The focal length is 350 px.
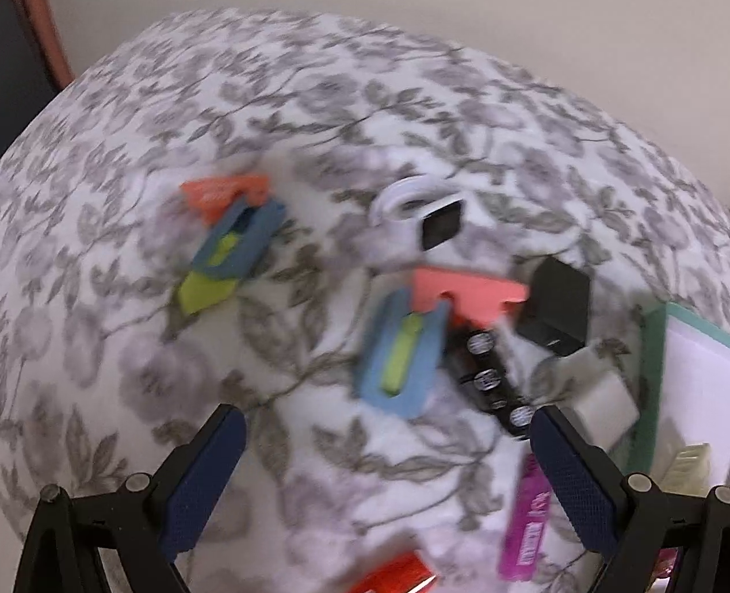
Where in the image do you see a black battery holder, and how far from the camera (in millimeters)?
(488,375), 167 millimeters

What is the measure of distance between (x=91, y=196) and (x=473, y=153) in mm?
349

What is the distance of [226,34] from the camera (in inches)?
14.70

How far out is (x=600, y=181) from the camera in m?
0.27

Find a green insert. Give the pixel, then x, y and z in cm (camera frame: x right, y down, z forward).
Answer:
[402,355], at (2.0, 3.1, 18.5)

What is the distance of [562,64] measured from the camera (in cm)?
31.4

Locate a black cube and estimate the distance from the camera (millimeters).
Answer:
(557,306), 184 millimeters

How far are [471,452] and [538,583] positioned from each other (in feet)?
0.34

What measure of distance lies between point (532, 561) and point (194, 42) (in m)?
0.66

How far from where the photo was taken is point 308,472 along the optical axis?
0.563 ft

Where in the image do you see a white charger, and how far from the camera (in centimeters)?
(603,395), 16.5 centimeters

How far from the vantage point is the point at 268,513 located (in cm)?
16.1

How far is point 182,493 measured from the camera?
0.07 m

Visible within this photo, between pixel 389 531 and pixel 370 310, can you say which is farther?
pixel 370 310

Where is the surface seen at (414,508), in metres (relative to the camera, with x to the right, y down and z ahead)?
(0.025, 0.114, 0.165)

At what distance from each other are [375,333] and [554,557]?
18.0 centimetres

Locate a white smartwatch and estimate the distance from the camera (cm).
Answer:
(422, 214), 20.4 cm

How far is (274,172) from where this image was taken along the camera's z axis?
0.812ft

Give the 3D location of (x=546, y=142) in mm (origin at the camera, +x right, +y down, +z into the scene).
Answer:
(170, -149, 282)

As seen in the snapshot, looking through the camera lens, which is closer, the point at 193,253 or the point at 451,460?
the point at 451,460

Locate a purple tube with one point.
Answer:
(528,524)

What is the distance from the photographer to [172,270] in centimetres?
21.9

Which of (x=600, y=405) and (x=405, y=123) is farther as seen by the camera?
(x=405, y=123)
